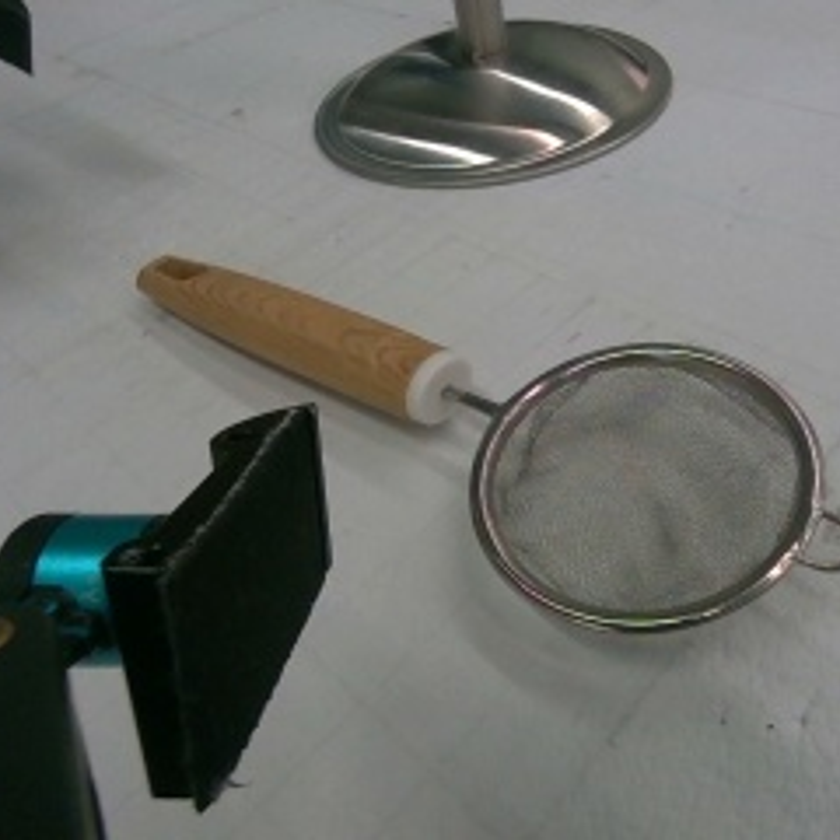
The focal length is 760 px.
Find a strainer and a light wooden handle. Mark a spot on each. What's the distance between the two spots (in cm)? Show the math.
Strainer: pixel (645, 484), depth ≈ 16.8 cm
Light wooden handle: pixel (327, 341), depth ≈ 18.6 cm
Gap in the image plane ≈ 8.2 cm
Depth gap = 18.6 - 16.8 = 1.8 cm
Total distance = √(gap in the image plane² + depth gap²) = √(8.2² + 1.8²) = 8.4 cm
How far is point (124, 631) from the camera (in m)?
0.065
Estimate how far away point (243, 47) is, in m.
0.395
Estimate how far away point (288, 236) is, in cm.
25.7
